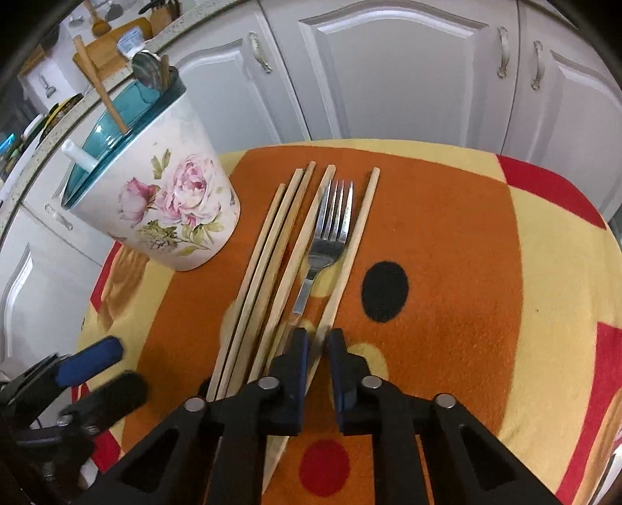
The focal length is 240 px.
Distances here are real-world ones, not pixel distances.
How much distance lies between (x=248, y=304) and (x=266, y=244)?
4.3 centimetres

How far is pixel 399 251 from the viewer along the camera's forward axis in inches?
5.51

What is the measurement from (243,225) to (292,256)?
61mm

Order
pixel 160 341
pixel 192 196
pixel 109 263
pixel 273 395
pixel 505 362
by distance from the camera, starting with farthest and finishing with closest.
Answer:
1. pixel 109 263
2. pixel 160 341
3. pixel 192 196
4. pixel 505 362
5. pixel 273 395

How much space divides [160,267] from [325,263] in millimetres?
162

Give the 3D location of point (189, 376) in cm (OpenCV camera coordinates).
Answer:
(-8.5, 7.0, 14.0)

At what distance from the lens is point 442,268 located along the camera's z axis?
0.128 meters

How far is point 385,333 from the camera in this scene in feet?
0.399

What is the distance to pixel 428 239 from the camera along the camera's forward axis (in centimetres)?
13.8

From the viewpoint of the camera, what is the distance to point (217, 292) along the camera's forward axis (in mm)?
164

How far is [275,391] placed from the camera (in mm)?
74

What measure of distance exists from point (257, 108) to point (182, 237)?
49.6 centimetres

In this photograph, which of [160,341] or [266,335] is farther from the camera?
[160,341]

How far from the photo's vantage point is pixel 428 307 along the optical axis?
12.1 centimetres

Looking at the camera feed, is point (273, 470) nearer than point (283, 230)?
Yes

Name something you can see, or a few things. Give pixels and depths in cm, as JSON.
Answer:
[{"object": "metal fork", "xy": [329, 233], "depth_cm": 15.6}, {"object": "white floral utensil holder", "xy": [163, 201], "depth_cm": 11.7}]

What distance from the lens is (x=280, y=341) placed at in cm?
13.3

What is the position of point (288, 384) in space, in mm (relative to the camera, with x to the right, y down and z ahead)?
(-9, 39, 80)
